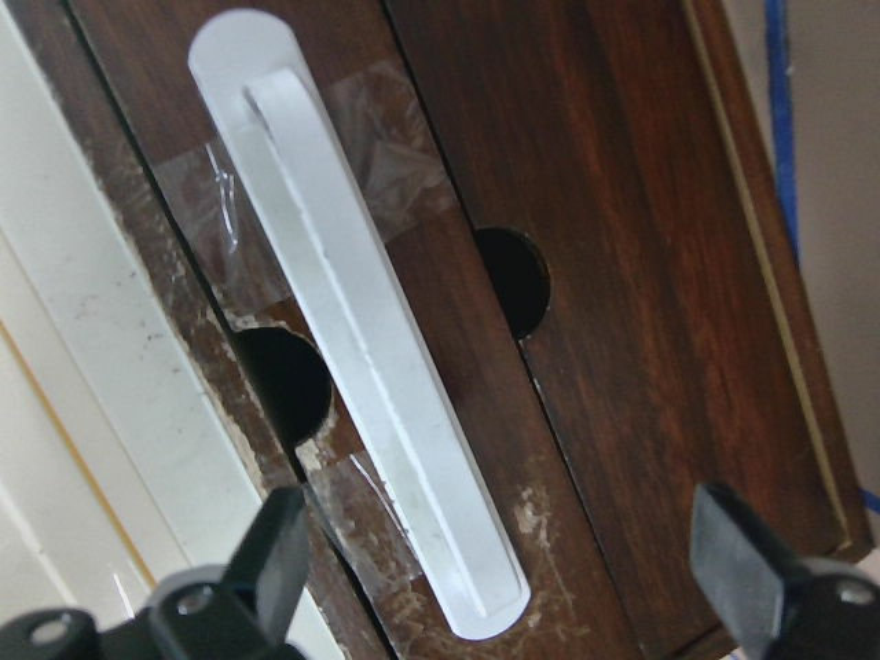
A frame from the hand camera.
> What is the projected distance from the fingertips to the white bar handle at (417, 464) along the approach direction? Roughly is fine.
The white bar handle is 0.01 meters ahead.
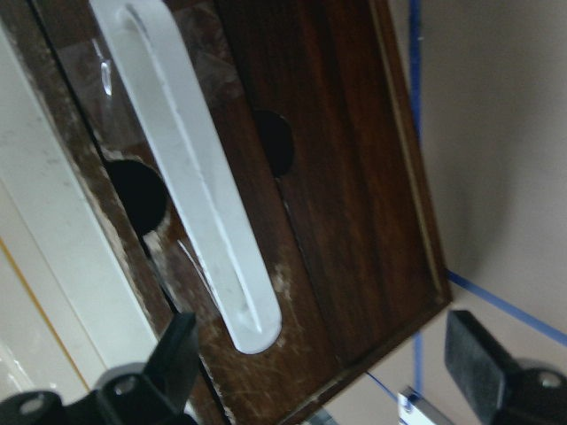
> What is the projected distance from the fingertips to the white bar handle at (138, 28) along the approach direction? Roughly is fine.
The white bar handle is 0.03 meters ahead.
